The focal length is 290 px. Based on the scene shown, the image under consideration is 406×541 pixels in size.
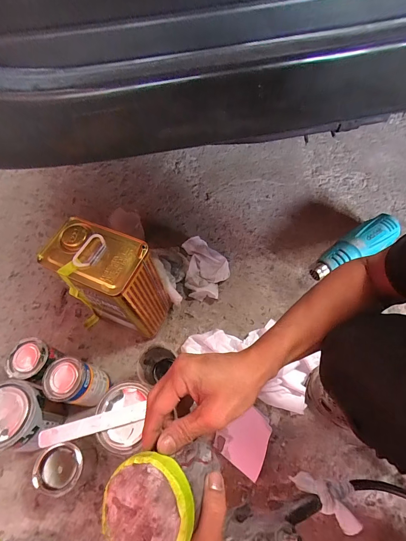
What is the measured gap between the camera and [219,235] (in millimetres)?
772

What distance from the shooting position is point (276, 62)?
364 millimetres

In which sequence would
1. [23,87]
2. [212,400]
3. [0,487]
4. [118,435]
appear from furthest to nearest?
[0,487]
[118,435]
[23,87]
[212,400]

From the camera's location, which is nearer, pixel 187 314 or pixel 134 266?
pixel 134 266

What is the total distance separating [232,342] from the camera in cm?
60.2

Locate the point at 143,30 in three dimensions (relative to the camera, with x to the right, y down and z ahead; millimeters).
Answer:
(-72, -287, 344)

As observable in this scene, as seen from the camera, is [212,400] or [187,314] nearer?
[212,400]

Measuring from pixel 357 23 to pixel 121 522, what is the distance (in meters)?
0.599

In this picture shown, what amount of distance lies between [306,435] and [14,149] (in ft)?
2.302

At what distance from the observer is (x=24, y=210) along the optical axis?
33.08 inches

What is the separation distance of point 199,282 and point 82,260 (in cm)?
30.5

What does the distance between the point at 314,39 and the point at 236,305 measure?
494 millimetres

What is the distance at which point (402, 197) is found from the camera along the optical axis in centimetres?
79.4

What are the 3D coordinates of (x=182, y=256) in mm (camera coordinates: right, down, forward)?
(-52, -36, 736)

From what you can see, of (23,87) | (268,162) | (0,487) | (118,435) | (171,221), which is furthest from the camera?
(268,162)

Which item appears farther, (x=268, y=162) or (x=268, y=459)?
(x=268, y=162)

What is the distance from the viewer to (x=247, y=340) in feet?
2.030

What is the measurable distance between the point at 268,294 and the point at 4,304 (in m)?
0.641

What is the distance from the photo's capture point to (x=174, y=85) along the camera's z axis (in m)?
0.365

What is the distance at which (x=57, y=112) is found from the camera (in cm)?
37.1

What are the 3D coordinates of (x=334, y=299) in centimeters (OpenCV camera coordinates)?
(15.7, 3.5, 34.4)

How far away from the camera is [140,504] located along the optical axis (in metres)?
0.237

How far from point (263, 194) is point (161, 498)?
0.755m
